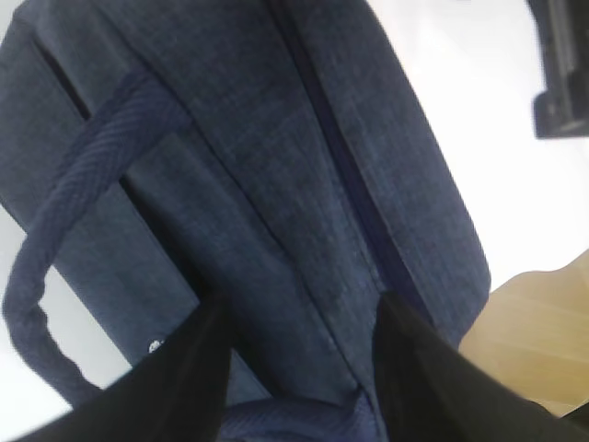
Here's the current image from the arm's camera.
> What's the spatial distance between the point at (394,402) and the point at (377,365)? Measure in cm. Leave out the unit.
1.4
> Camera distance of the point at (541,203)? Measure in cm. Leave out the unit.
43.4
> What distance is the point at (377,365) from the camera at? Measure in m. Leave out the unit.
0.114
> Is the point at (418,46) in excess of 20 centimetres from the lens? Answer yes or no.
yes
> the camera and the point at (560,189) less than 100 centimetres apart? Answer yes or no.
yes
